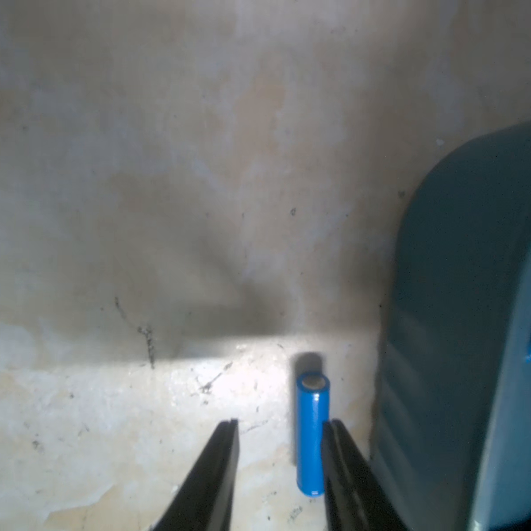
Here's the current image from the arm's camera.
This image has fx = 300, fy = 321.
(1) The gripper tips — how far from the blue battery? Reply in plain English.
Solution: The gap between the jaw tips and the blue battery is about 0.03 metres.
